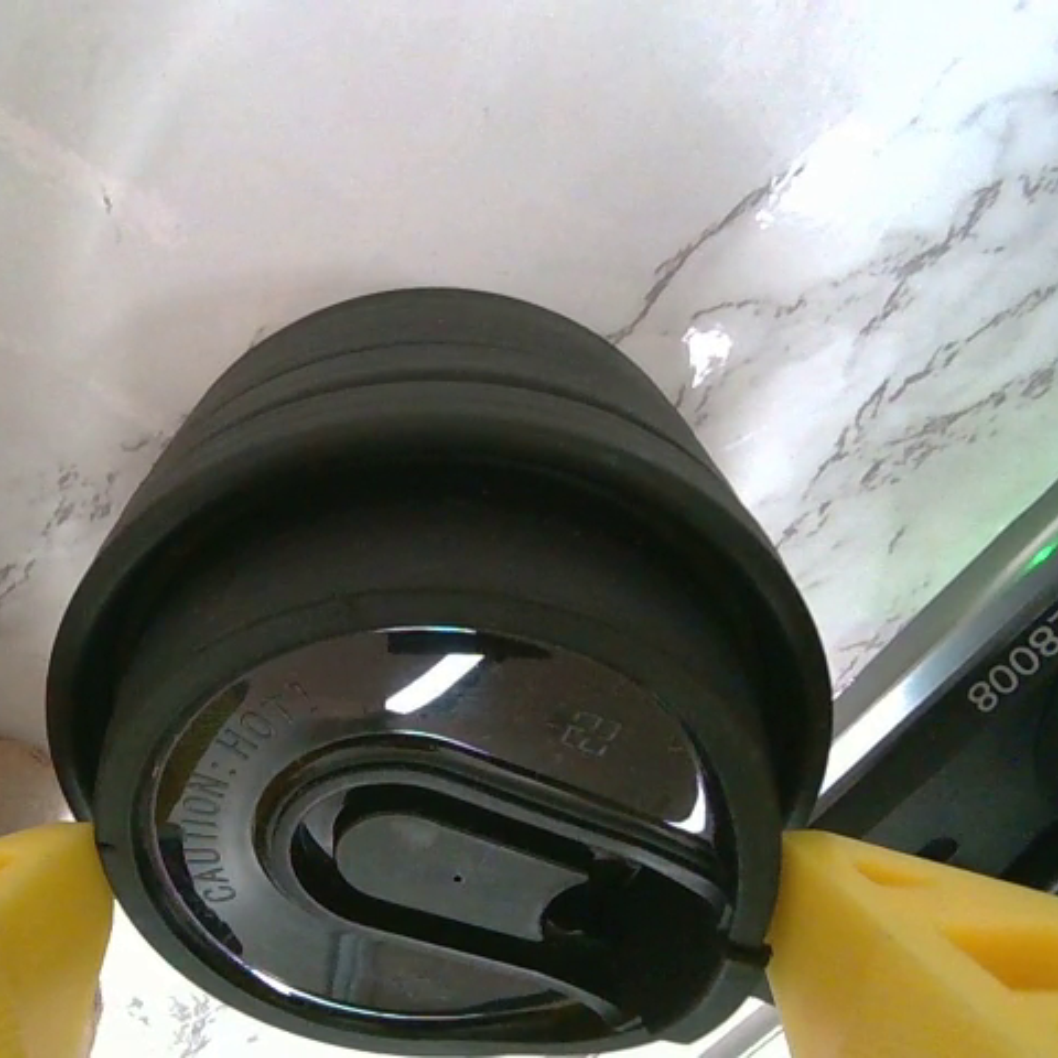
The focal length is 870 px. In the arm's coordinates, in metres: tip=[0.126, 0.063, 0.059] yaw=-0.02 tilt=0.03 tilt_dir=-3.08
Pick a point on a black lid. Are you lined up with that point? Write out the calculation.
Black lid: pixel (430, 816)
Where the gripper would land: (433, 866)
Error right in the picture: about 0.000 m
Error up in the picture: about 0.010 m
Picture right, in the arm's axes = (cos(yaw), sin(yaw)) = (cos(-0.02), sin(-0.02)) = (1.000, -0.020)
Picture up, in the arm's axes = (-sin(yaw), cos(yaw)) = (0.020, 1.000)
Move = error right * picture right + error up * picture up = 0.000 * (1.000, -0.020) + 0.010 * (0.020, 1.000) = (0.000, 0.010) m
Target = tip + move = (0.126, 0.063) + (0.000, 0.010) = (0.126, 0.073) m
Distance to move = sqrt(0.000^2 + 0.010^2) = 0.010 m
Lined up (within 0.02 m)? 0.010 < 0.02, so yes
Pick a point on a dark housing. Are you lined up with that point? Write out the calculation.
Dark housing: pixel (1054, 640)
Where the gripper would land: (433, 866)
Error right in the picture: about 0.101 m
Error up in the picture: about -0.006 m, after correcting for the viewing angle (in raw pixels, the point is above the landing spot)
Picture right, in the arm's axes = (cos(yaw), sin(yaw)) = (cos(-0.02), sin(-0.02)) = (1.000, -0.020)
Picture up, in the arm's axes = (-sin(yaw), cos(yaw)) = (0.020, 1.000)
Move = error right * picture right + error up * picture up = 0.101 * (1.000, -0.020) + (-0.006) * (0.020, 1.000) = (0.101, -0.008) m
Target = tip + move = (0.126, 0.063) + (0.101, -0.008) = (0.227, 0.055) m
Distance to move = sqrt(0.101^2 + (-0.008)^2) = 0.101 m
Lined up (within 0.02 m)? 0.101 >= 0.02, so no
